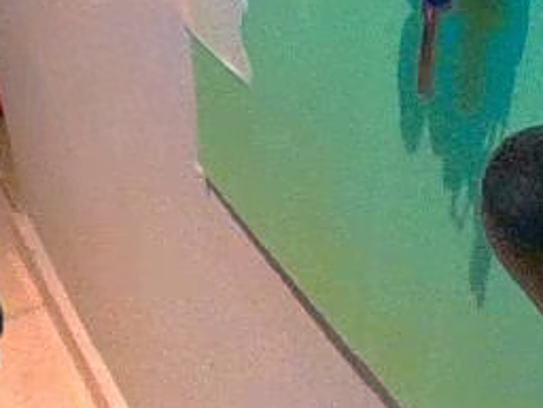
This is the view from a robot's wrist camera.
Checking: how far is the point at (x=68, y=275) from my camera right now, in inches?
41.2 inches

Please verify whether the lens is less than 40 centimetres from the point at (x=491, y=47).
yes

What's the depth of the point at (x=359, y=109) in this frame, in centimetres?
32.8 centimetres

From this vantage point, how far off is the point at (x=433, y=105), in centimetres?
28.7 centimetres

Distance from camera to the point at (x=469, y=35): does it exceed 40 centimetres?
no

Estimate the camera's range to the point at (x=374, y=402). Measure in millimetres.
417 millimetres

